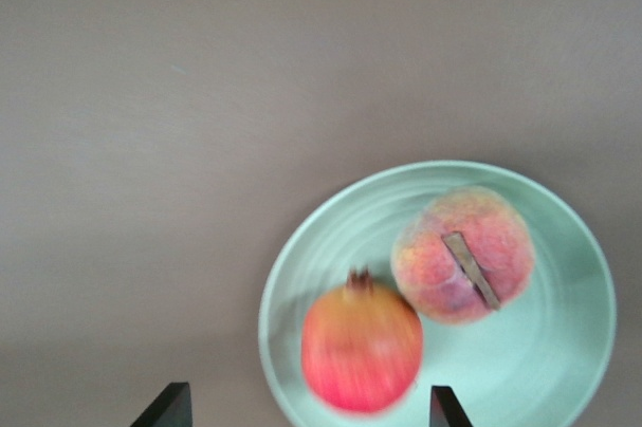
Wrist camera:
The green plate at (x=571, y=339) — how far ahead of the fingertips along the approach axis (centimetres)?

10.6 cm along the approach axis.

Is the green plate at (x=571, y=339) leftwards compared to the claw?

Nope.

